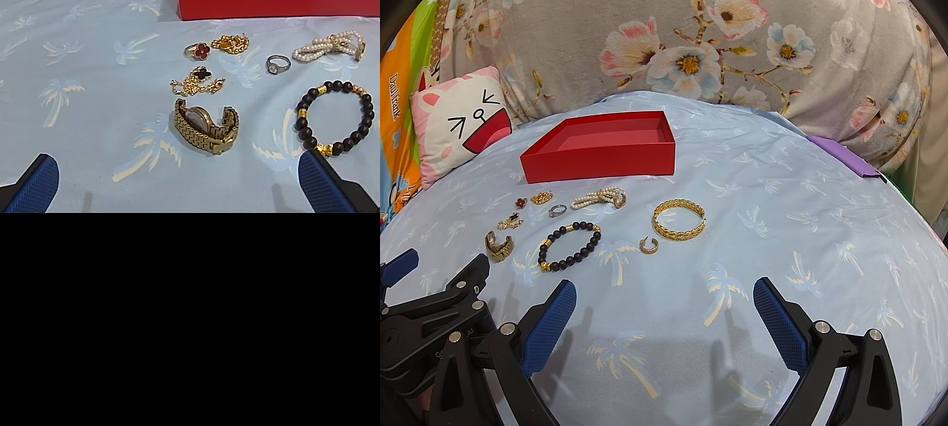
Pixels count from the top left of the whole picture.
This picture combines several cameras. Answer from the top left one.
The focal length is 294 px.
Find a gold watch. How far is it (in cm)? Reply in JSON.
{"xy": [207, 124], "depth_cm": 17.2}
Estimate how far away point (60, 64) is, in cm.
27.0
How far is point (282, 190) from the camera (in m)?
0.144
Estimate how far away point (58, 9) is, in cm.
37.8
